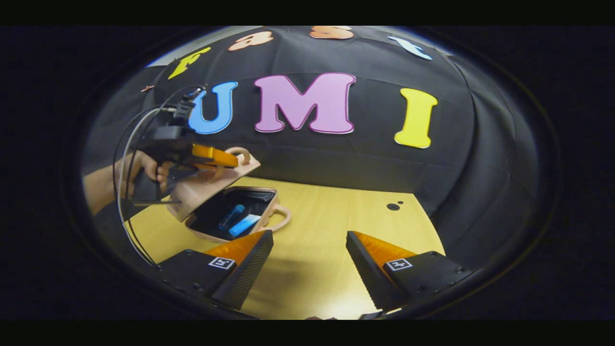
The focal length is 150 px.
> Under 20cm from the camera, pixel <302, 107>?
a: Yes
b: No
b
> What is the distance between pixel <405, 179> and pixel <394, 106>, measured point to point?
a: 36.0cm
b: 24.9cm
a
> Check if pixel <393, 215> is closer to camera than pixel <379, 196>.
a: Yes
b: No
a
